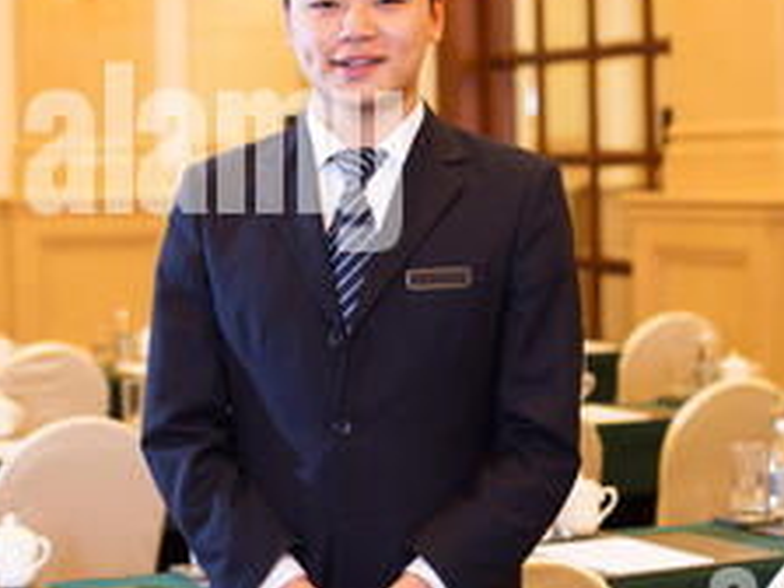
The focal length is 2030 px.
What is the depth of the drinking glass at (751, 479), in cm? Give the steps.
Opposite edges: (751, 440), (751, 518)
True size ≈ 16.8 cm
Size in pixels = 518 - 440 = 78 px
Depth = focal length · true size / size in pixels = 2030 · 16.8 / 78 = 437.2 cm
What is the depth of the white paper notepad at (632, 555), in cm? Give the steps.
Opposite edges: (529, 559), (712, 559)
True size ≈ 35.7 cm
Size in pixels = 712 - 529 = 183 px
Depth = focal length · true size / size in pixels = 2030 · 35.7 / 183 = 396.0 cm
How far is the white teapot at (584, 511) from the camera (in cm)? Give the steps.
Opposite edges: (598, 481), (568, 540)
True size ≈ 13.8 cm
Size in pixels = √((598 - 568)² + (540 - 481)²) = 66 px
Depth = focal length · true size / size in pixels = 2030 · 13.8 / 66 = 424.5 cm
